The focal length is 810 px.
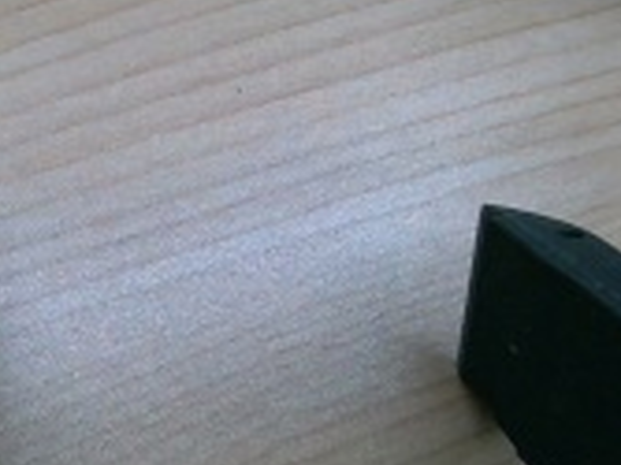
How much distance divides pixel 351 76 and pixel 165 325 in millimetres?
54

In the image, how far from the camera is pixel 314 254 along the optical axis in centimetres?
12.1

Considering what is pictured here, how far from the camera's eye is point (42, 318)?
107 mm

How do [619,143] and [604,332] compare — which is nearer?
[604,332]

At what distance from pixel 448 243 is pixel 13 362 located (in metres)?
0.065

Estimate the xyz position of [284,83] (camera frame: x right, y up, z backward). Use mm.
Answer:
(-5, 24, -134)

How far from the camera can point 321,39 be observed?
139mm

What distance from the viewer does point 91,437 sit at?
102mm

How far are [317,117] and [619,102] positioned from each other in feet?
0.164

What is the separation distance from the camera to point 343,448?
109 millimetres

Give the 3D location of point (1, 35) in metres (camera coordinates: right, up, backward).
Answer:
(-0.051, 0.033, -0.127)

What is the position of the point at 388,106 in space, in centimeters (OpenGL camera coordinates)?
(1.2, 2.0, -13.6)

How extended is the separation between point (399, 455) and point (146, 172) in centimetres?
5.3

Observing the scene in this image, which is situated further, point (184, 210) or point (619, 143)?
point (619, 143)

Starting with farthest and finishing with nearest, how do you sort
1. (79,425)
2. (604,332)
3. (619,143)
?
(619,143)
(79,425)
(604,332)

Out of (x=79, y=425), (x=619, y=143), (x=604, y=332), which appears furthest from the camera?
(x=619, y=143)

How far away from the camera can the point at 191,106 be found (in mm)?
128

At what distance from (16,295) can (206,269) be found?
0.027 metres

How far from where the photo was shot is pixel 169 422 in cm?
10.5

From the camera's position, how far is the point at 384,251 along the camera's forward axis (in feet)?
0.405

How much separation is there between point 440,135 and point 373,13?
0.085ft

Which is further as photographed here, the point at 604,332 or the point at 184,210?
the point at 184,210

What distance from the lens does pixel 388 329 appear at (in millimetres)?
118
